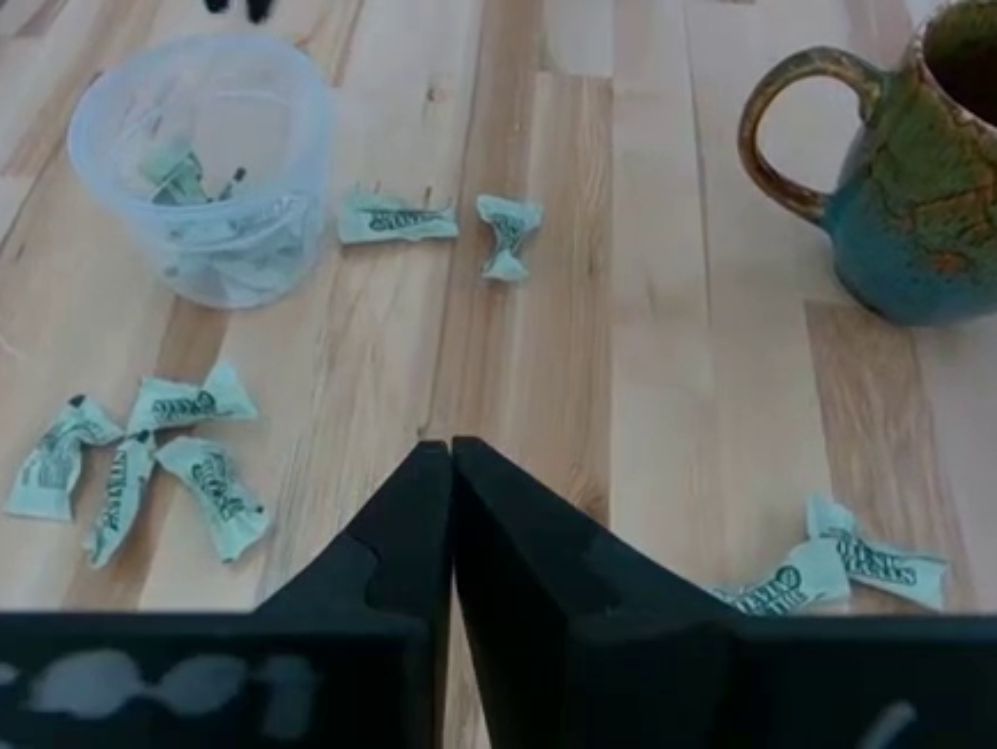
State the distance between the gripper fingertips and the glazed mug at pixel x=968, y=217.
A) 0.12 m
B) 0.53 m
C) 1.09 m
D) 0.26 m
D)

